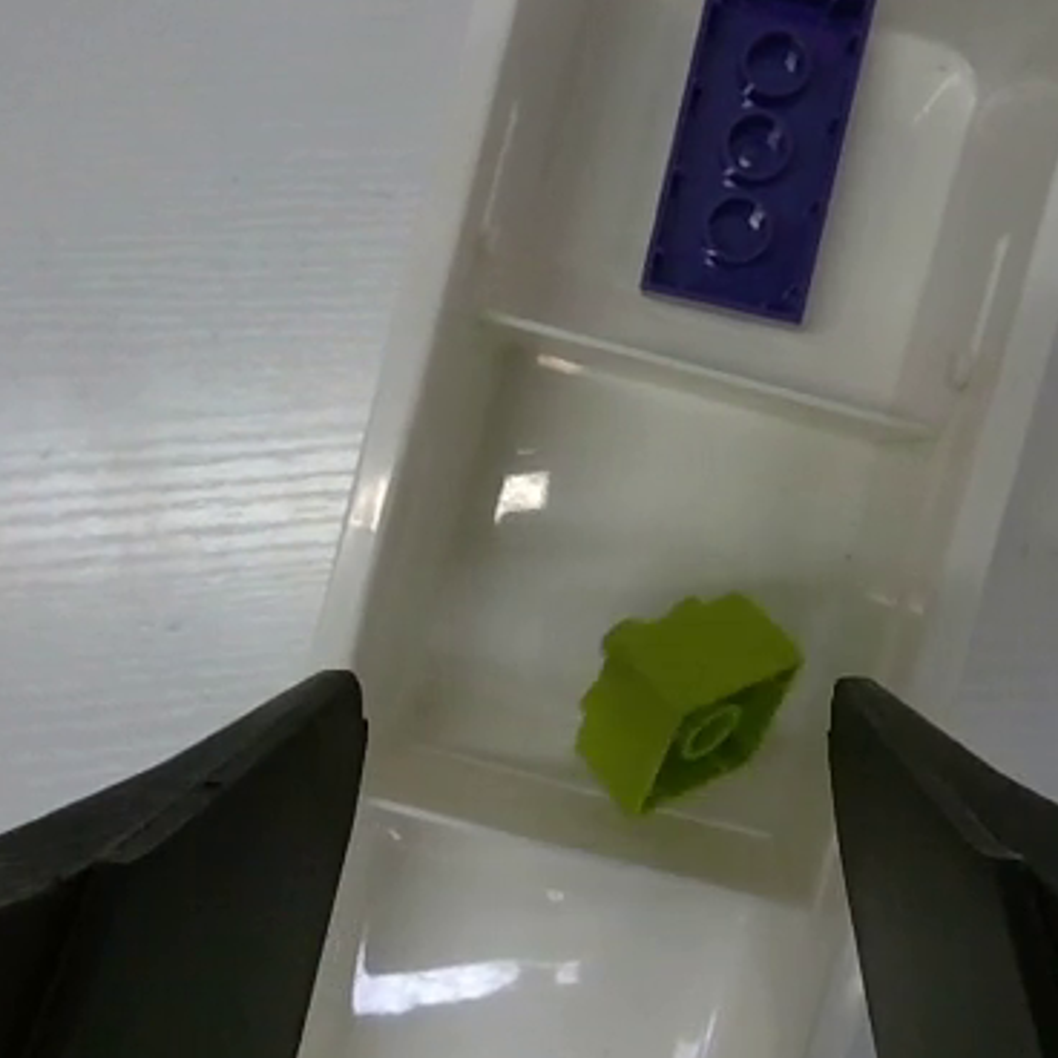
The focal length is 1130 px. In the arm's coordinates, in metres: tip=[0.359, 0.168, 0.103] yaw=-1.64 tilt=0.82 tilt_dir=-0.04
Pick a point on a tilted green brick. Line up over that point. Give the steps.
Tilted green brick: pixel (691, 702)
Where the gripper would land: (610, 662)
Gap right in the image ≈ 0.013 m
Gap up in the image ≈ -0.006 m
Image right, in the arm's axes = (cos(yaw), sin(yaw)) = (cos(-1.64), sin(-1.64)) = (-0.069, -0.998)
Image up, in the arm's axes = (-sin(yaw), cos(yaw)) = (0.998, -0.069)
Move = gap right × image right + gap up × image up = 0.013 × (-0.069, -0.998) + (-0.006) × (0.998, -0.069) = (-0.007, -0.013) m
Target = tip + move = (0.359, 0.168) + (-0.007, -0.013) = (0.352, 0.155) m
Distance to move = √((-0.007)² + (-0.013)²) = 0.015 m
Already lined up (within 0.02 m)? 0.015 < 0.02, so yes
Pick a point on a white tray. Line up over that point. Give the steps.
White tray: pixel (432, 424)
Where the gripper would land: (610, 662)
Gap right in the image ≈ -0.029 m
Gap up in the image ≈ 0.040 m
Image right, in the arm's axes = (cos(yaw), sin(yaw)) = (cos(-1.64), sin(-1.64)) = (-0.069, -0.998)
Image up, in the arm's axes = (-sin(yaw), cos(yaw)) = (0.998, -0.069)
Move = gap right × image right + gap up × image up = -0.029 × (-0.069, -0.998) + 0.040 × (0.998, -0.069) = (0.042, 0.026) m
Target = tip + move = (0.359, 0.168) + (0.042, 0.026) = (0.401, 0.194) m
Distance to move = √(0.042² + 0.026²) = 0.049 m
Already lined up (within 0.02 m)? 0.049 ≥ 0.02, so no
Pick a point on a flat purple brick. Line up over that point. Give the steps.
Flat purple brick: pixel (757, 136)
Where the gripper would land: (610, 662)
Gap right in the image ≈ 0.026 m
Gap up in the image ≈ 0.097 m
Image right, in the arm's axes = (cos(yaw), sin(yaw)) = (cos(-1.64), sin(-1.64)) = (-0.069, -0.998)
Image up, in the arm's axes = (-sin(yaw), cos(yaw)) = (0.998, -0.069)
Move = gap right × image right + gap up × image up = 0.026 × (-0.069, -0.998) + 0.097 × (0.998, -0.069) = (0.095, -0.033) m
Target = tip + move = (0.359, 0.168) + (0.095, -0.033) = (0.454, 0.135) m
Distance to move = √(0.095² + (-0.033)²) = 0.101 m
Already lined up (within 0.02 m)? 0.101 ≥ 0.02, so no
